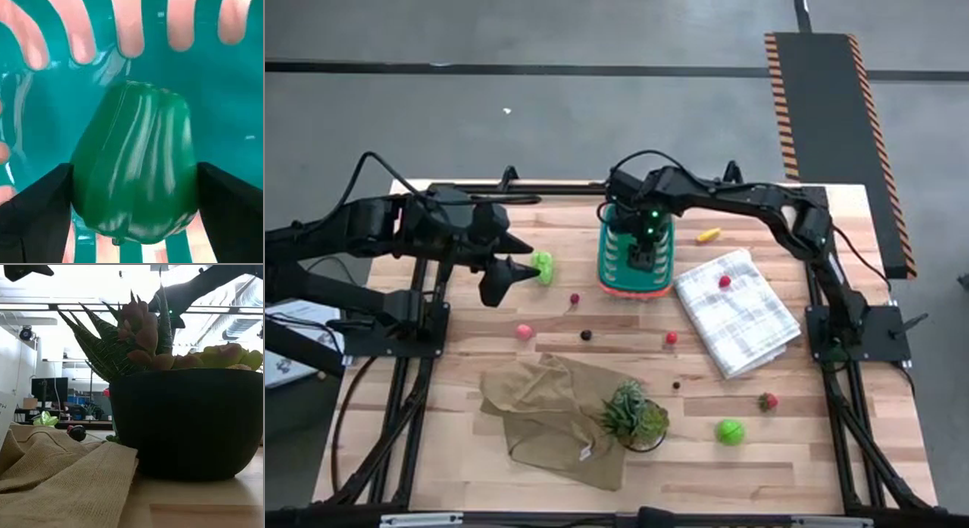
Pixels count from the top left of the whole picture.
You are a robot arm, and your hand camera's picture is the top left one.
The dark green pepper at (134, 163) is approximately 4 cm in width.
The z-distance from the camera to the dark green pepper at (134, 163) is 9 cm.
